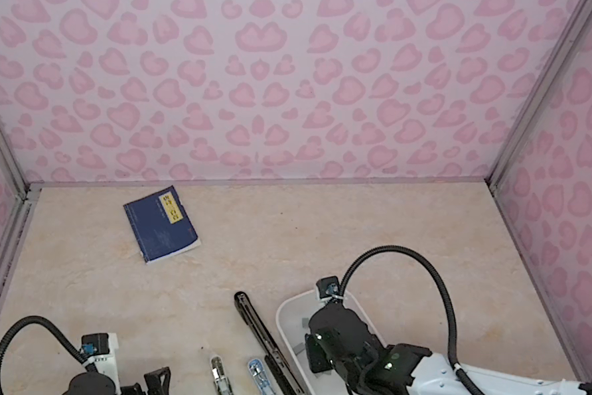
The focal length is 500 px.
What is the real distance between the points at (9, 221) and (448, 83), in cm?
106.7
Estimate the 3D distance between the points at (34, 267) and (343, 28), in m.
0.813
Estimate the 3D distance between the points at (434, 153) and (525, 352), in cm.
49.8
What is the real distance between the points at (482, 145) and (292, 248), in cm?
53.1
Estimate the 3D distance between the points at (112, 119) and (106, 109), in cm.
3.0
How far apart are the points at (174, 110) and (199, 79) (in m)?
0.097
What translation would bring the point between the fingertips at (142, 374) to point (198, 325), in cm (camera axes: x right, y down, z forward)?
7.9, -4.3, 17.7
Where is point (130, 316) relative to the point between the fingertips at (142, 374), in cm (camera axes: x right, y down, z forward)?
-6.1, -5.8, 20.0
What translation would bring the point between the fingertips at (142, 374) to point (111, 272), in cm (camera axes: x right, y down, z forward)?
-11.3, -14.1, 26.2
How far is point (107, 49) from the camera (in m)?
1.000
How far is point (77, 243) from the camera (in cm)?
112.7
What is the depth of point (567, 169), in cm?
102.2
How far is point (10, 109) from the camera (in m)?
1.102
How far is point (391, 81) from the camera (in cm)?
106.0
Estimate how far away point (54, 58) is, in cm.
101.0
